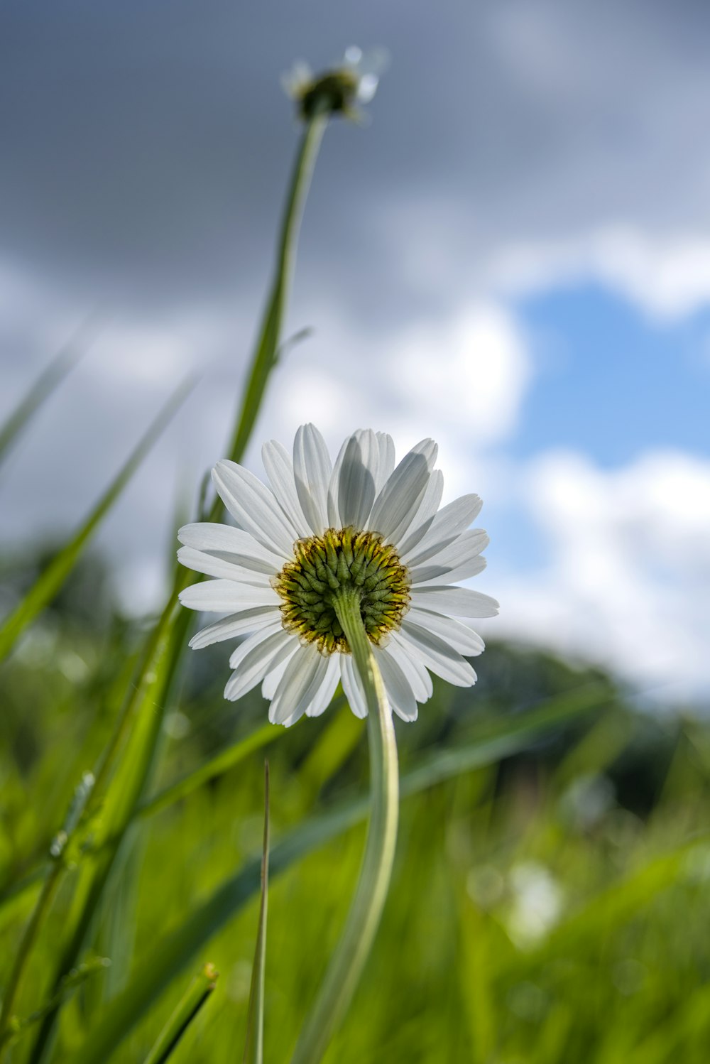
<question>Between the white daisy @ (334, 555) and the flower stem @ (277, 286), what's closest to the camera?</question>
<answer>The white daisy.</answer>
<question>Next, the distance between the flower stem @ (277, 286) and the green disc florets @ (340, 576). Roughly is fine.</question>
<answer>Approximately 0.12 m.</answer>
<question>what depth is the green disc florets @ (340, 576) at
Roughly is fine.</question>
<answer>Approximately 0.21 m.</answer>
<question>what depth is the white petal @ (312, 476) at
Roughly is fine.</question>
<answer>Approximately 0.20 m.</answer>
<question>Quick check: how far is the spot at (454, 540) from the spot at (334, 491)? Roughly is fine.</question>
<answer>Approximately 0.02 m.</answer>
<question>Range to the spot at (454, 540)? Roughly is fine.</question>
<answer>Approximately 0.20 m.</answer>
